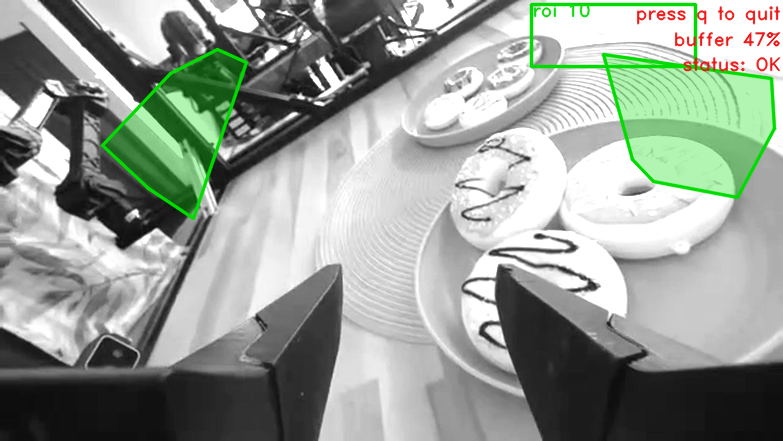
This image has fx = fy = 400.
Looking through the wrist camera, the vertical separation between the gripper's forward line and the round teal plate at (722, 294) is 38 millimeters down.
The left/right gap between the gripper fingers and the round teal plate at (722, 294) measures 139 millimeters right.
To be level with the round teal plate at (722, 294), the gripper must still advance 58 millimeters.
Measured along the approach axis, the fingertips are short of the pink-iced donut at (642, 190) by 115 millimeters.
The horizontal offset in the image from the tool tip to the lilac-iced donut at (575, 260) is 81 millimeters right.
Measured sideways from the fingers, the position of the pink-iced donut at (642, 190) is 130 millimeters right.
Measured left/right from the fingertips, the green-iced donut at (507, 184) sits 62 millimeters right.
